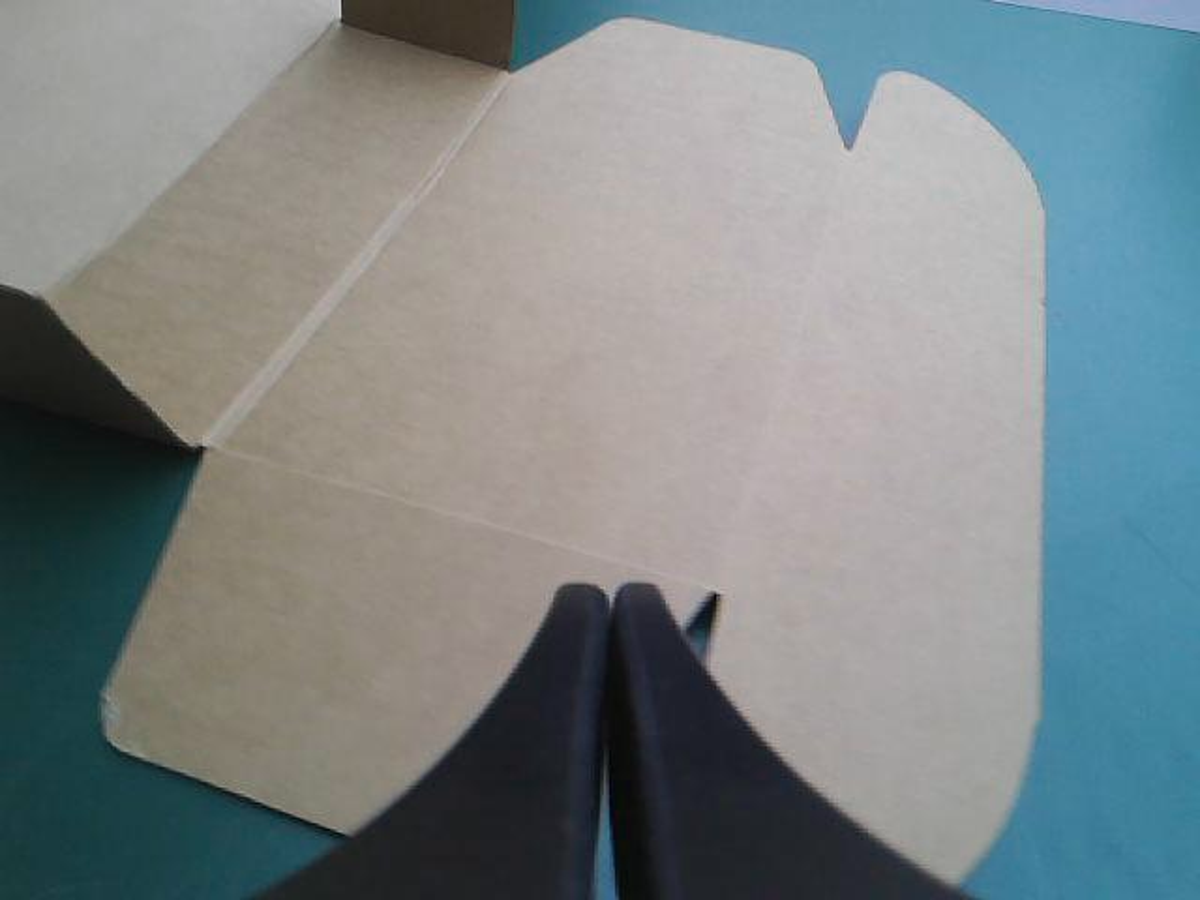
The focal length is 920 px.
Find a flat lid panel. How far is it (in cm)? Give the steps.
Pixel: (621, 282)
Edges: (441, 180), (1039, 542)
Size in the image = √((1039 − 441)² + (542 − 180)²) = 699 px
Actual size ≈ 29.8 cm
Distance = focal length × actual size / size in the image = 920 × 29.8 / 699 = 39.2 cm
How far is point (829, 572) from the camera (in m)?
0.302
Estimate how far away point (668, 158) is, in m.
0.473
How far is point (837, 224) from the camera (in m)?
0.444
